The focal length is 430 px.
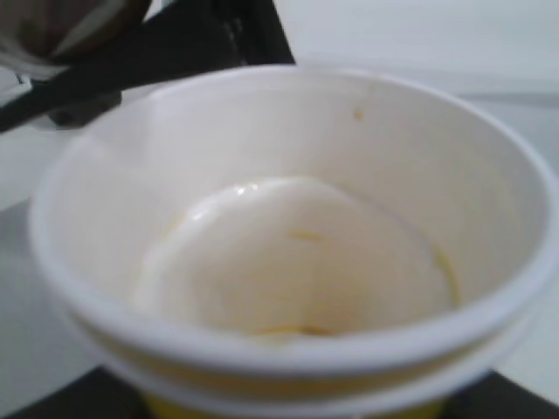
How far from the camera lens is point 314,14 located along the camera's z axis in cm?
48.0

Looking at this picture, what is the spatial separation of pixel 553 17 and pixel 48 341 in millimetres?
484

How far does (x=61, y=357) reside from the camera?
163 mm

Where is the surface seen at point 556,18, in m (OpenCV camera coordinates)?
(0.263, -0.168, 0.411)

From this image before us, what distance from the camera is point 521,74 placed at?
0.342 metres

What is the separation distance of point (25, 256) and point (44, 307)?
0.038 meters

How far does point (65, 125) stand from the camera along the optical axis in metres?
0.312

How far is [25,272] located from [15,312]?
22 mm

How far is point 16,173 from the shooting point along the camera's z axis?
0.868 feet

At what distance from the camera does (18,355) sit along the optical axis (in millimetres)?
165

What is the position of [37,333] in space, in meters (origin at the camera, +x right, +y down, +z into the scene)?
(-0.096, 0.055, 0.172)

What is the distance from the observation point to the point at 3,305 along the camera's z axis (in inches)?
7.24

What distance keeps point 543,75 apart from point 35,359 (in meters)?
0.376

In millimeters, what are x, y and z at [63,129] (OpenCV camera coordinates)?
(-153, -47, 307)

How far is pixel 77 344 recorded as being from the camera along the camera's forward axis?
16.7 cm
